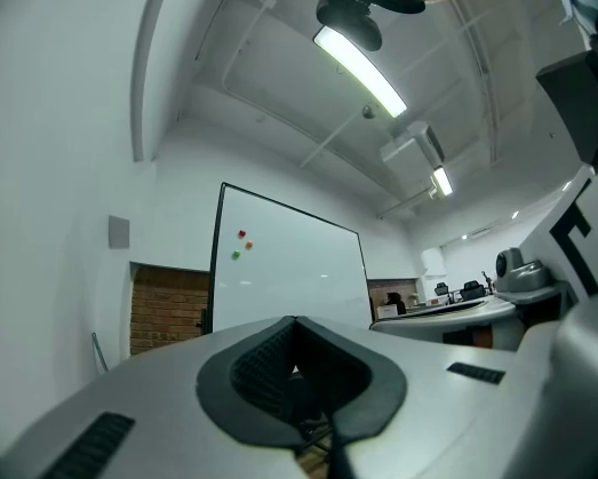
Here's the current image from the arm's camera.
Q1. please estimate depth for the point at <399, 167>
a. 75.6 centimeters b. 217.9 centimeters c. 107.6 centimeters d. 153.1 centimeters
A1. b

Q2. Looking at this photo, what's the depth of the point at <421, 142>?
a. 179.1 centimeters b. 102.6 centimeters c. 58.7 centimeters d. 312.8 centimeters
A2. a

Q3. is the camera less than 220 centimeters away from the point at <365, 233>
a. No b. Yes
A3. a

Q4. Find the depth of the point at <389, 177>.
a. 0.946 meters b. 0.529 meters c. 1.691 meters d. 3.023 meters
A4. d

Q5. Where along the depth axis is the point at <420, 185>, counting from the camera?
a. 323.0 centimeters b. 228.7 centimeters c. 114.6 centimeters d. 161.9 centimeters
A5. a

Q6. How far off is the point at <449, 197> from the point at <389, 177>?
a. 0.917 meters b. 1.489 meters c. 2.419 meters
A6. c

